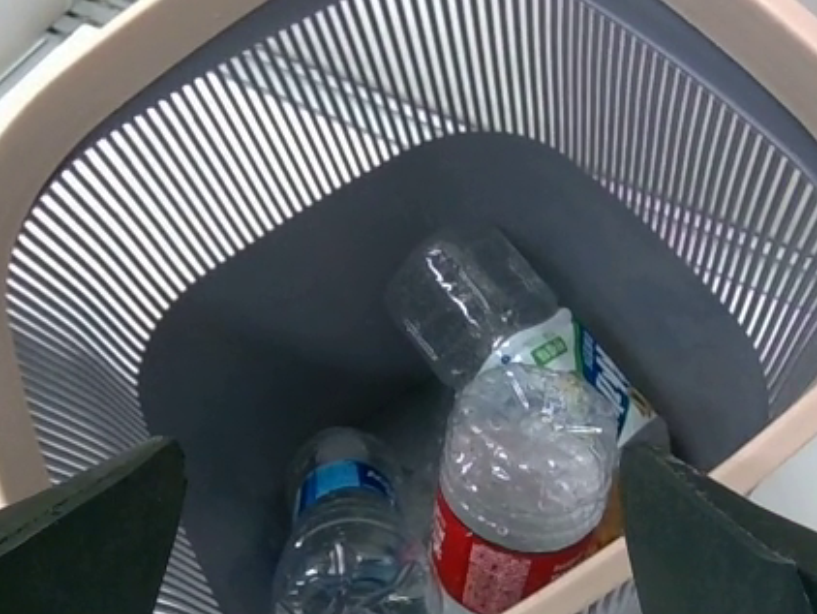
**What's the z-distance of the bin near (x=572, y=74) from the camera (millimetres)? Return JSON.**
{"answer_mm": 298}

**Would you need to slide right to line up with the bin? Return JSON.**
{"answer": true}

